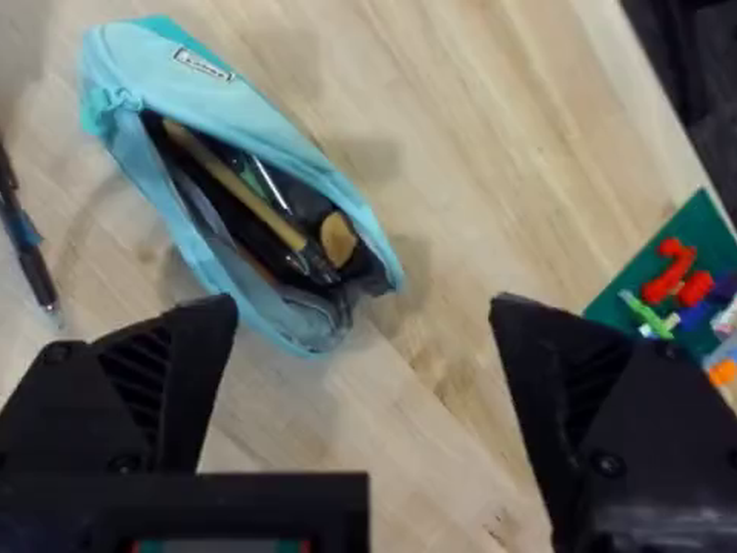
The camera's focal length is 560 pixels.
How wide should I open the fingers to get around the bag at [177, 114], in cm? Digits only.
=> 9.4
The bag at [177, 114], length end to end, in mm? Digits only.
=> 220
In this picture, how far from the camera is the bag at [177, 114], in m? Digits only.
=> 0.272
